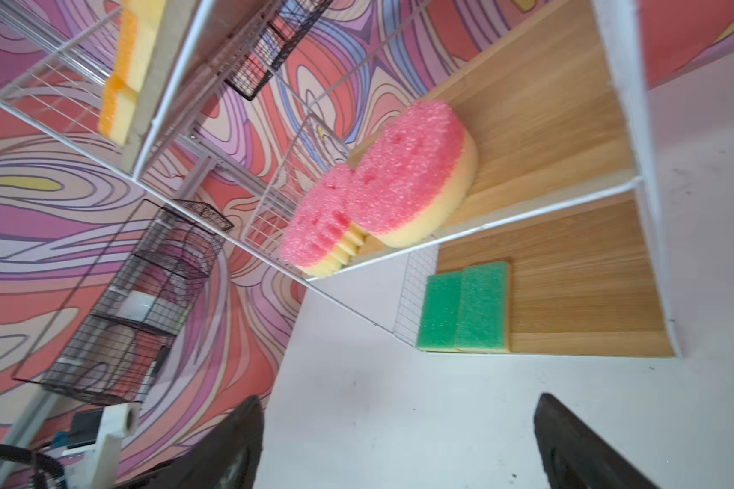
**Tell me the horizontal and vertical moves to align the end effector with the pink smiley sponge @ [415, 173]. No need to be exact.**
1 centimetre to the right and 5 centimetres up.

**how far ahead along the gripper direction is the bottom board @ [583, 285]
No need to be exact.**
23 centimetres.

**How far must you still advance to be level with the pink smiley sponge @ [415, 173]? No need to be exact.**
12 centimetres.

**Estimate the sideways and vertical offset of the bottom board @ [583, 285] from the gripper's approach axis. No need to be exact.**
You'd move 22 centimetres to the right and 11 centimetres down.

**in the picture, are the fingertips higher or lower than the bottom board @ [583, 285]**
In the picture, the fingertips appear lower than the bottom board @ [583, 285].

